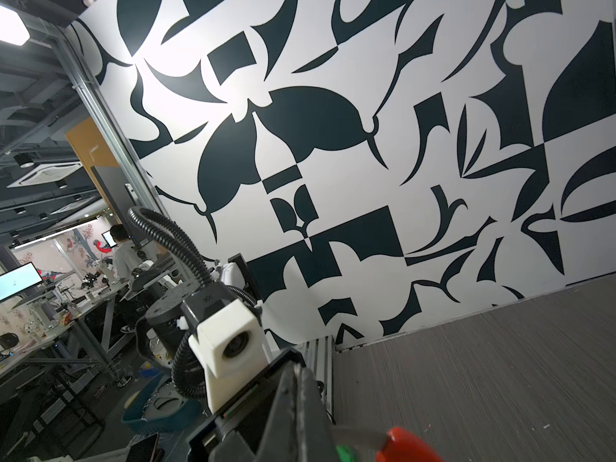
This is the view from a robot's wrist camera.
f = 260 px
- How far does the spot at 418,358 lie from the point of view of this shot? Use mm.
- 575 millimeters.
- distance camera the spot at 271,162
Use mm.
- 618 millimeters.
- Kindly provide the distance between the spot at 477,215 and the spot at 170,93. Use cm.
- 76.3 centimeters.
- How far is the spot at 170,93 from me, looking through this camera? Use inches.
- 23.2 inches.
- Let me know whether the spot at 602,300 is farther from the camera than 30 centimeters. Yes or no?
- Yes.
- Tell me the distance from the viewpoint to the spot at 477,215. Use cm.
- 62.4 centimeters.
